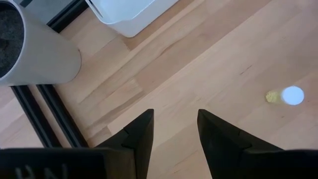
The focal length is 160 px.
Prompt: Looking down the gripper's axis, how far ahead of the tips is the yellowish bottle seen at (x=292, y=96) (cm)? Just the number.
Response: 11.2

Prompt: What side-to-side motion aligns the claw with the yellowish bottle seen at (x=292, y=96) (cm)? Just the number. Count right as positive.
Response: +17.6

